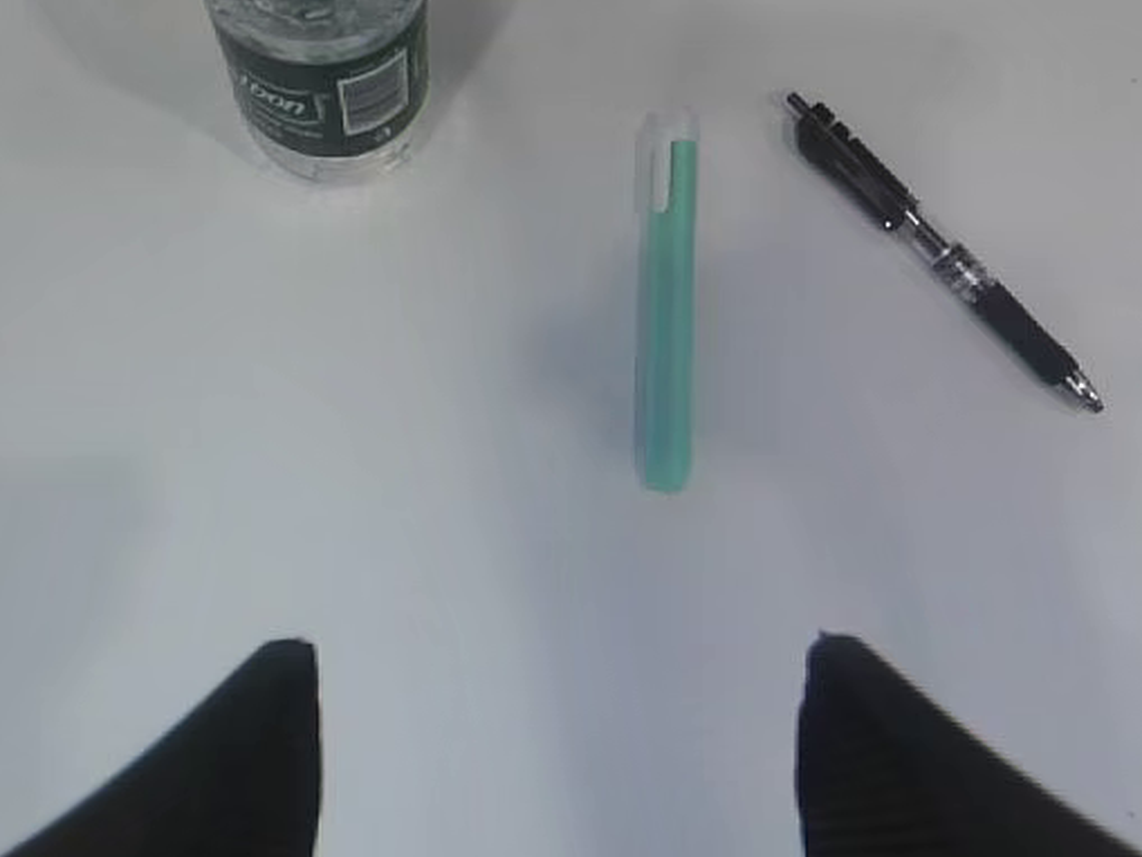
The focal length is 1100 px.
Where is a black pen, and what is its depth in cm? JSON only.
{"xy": [824, 140], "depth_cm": 37.5}
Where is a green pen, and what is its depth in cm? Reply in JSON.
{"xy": [669, 137], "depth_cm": 37.7}
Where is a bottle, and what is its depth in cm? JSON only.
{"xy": [317, 5], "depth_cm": 26.3}
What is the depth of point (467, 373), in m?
0.353
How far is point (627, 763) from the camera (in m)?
0.333
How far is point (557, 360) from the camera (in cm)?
35.7
